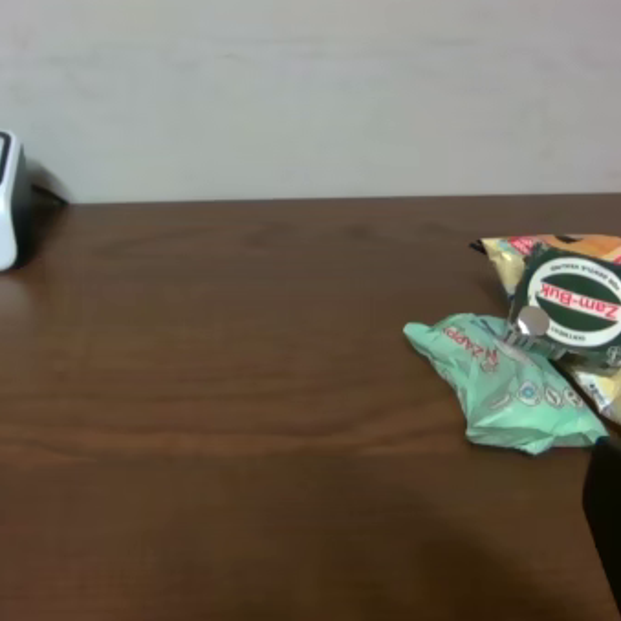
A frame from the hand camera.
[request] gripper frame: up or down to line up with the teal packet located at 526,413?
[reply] Down.
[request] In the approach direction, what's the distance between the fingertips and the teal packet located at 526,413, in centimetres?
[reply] Approximately 18.2 cm.
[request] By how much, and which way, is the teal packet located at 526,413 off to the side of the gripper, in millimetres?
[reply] 133 mm right.
